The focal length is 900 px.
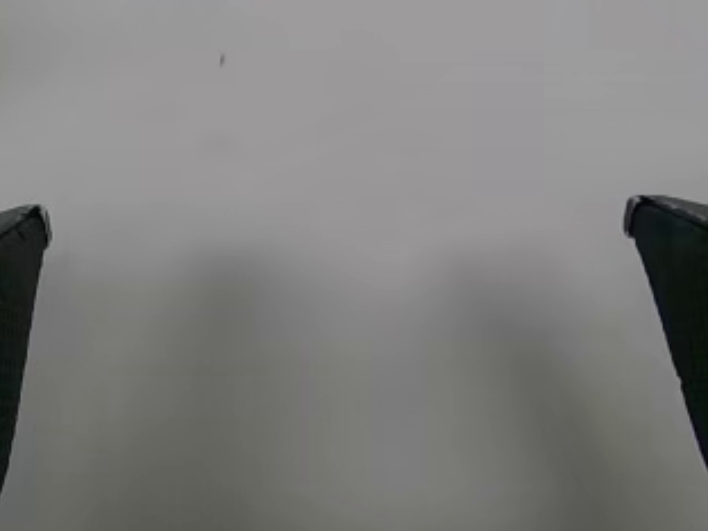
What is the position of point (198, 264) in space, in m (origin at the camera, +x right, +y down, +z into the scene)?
(-0.024, 0.000, 0.137)

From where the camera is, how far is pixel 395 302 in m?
0.14

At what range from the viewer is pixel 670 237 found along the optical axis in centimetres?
9.9

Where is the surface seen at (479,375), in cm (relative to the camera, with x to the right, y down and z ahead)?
(1.8, 1.5, 13.4)

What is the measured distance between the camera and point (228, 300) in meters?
0.14

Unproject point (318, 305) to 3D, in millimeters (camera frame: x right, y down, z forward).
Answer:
(-6, 6, 137)

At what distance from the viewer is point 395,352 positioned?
13.5cm

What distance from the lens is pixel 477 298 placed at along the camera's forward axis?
139mm

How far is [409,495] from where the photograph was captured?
0.13m

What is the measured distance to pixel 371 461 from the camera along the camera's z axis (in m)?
0.13

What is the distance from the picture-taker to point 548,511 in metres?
0.12

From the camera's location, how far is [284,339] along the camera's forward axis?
134mm
